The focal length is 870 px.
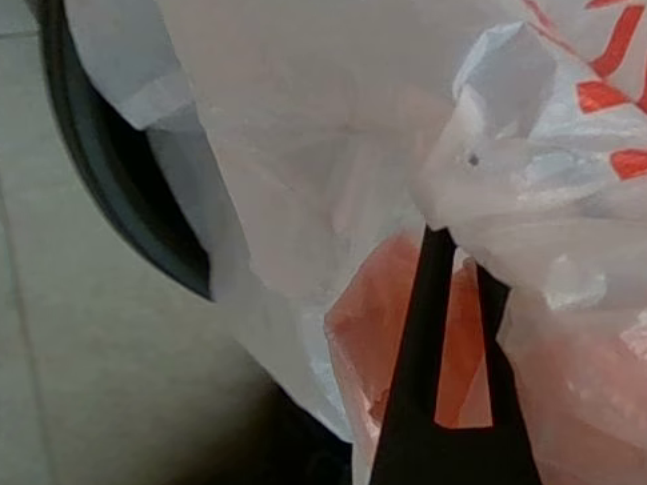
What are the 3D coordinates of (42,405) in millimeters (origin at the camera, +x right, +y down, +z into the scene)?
(-197, 115, 649)

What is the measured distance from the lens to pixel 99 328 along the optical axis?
2.111ft

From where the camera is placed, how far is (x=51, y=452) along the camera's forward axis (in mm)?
667

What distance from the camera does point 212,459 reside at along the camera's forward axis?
2.400 feet

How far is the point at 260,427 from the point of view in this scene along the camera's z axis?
2.422 ft

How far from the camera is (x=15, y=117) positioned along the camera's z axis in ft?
1.831

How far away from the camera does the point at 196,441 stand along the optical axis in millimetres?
719

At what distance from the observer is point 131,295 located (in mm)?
643

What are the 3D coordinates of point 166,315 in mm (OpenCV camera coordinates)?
(-114, 53, 662)

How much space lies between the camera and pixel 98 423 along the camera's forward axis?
2.212 feet

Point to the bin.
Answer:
(91, 99)

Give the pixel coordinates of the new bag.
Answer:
(511,47)
